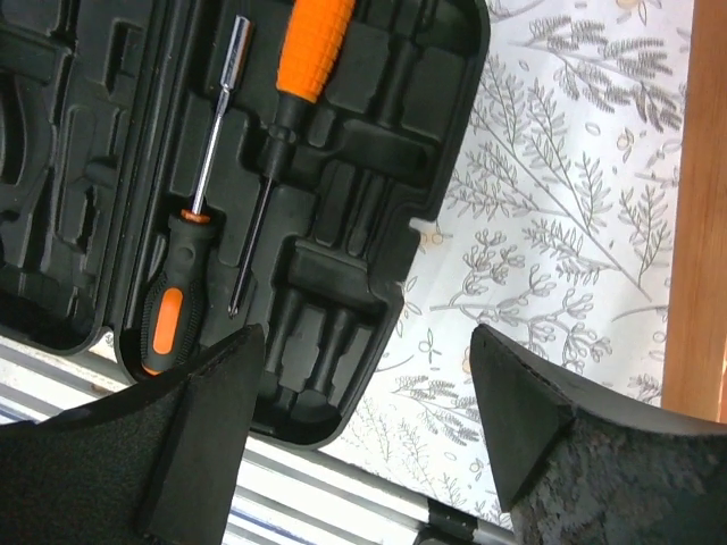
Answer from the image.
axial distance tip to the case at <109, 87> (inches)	5.5
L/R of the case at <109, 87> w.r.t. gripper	left
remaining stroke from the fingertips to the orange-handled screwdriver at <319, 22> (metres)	0.136
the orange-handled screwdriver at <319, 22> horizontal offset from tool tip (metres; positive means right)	-0.022
